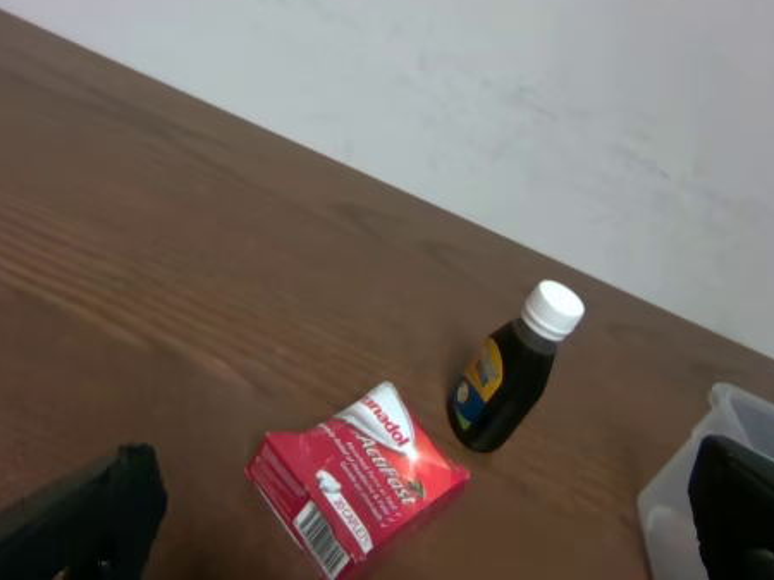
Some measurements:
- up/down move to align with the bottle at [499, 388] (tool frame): Down: 0.131 m.
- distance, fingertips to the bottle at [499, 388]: 0.237 m.
